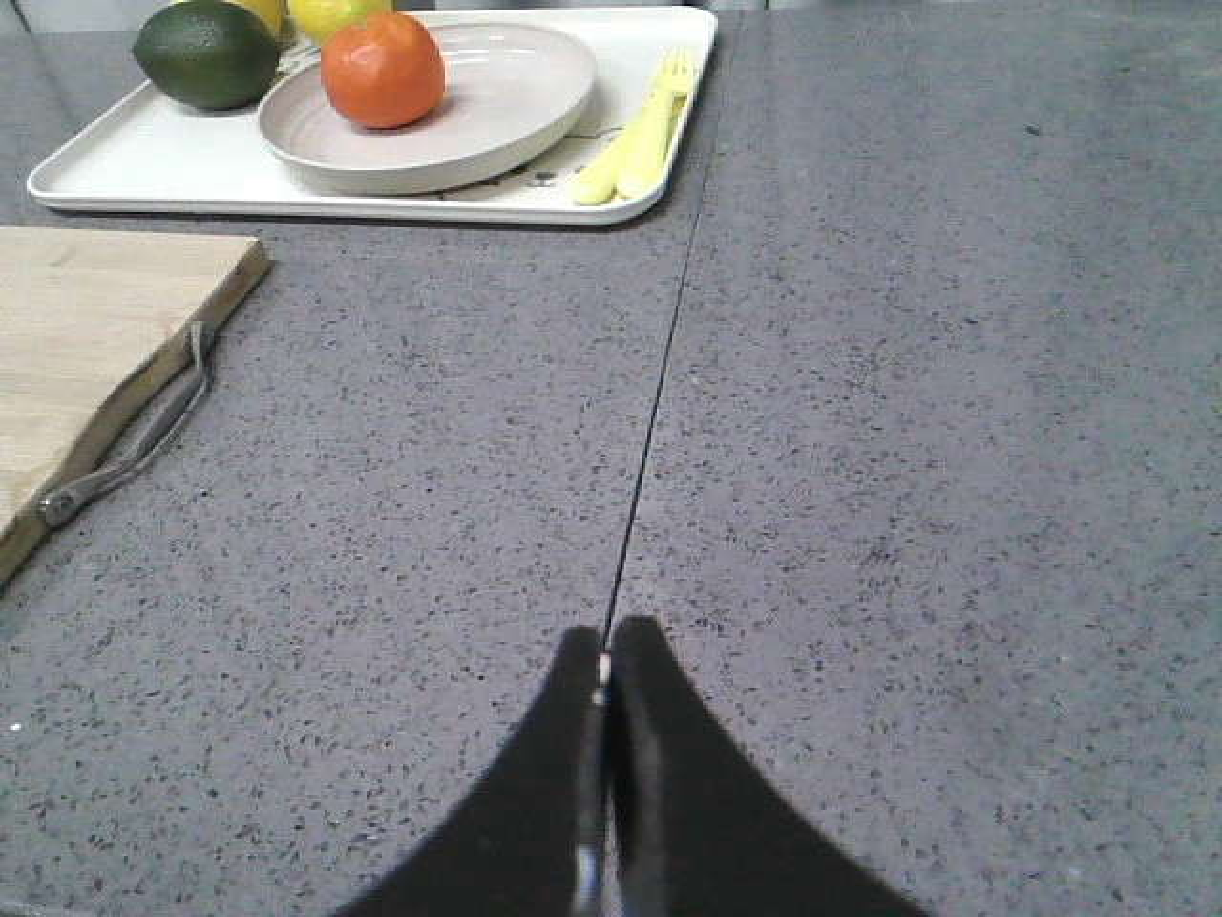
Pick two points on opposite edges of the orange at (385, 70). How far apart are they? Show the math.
True size ≈ 6.9 cm
Opposite edges: (328, 99), (436, 45)
Size in the image = √((436 − 328)² + (99 − 45)²) = 121 px
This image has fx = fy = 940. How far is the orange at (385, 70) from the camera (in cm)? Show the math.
Distance = focal length × true size / size in the image = 940 × 6.9 / 121 = 53.6 cm
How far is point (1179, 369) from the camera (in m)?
0.36
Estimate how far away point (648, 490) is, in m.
0.34
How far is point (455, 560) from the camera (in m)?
0.33
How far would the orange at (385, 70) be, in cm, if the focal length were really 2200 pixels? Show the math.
Distance = focal length × true size / size in the image = 2200 × 6.9 / 121 = 125.5 cm
